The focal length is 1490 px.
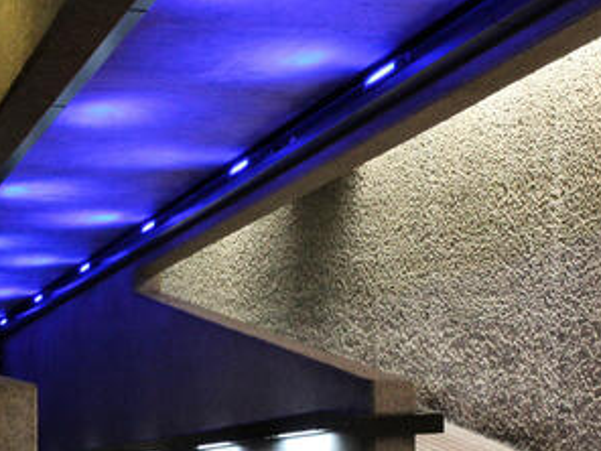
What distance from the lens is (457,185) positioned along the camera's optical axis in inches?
493

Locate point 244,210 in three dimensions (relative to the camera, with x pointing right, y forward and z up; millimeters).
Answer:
(-418, 11197, 114)

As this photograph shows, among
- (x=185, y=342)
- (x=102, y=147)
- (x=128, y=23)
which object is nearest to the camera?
(x=128, y=23)

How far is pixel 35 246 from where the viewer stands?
1438 centimetres

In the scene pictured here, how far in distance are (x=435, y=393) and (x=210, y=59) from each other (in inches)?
208

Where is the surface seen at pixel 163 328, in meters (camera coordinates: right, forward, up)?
(-1.26, 13.66, -0.94)

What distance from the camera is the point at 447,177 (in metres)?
12.7

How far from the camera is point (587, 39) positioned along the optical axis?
739 cm

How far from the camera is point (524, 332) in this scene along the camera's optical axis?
11539mm

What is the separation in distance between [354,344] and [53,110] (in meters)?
6.07

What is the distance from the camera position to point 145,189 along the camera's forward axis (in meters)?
11.9

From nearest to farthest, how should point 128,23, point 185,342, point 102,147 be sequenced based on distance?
point 128,23
point 102,147
point 185,342

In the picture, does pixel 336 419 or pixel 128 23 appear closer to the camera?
pixel 128 23

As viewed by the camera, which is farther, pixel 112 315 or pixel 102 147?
pixel 112 315

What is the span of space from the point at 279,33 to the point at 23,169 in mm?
3399

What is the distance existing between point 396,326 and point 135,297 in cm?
265

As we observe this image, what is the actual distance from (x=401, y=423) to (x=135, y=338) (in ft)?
20.9

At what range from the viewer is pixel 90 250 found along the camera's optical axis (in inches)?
587

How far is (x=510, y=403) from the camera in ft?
38.4

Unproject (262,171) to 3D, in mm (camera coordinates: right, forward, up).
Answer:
(-261, 10402, 374)

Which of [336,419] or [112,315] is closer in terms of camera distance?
[336,419]

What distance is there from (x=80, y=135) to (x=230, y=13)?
101 inches

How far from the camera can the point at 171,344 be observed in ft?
43.9
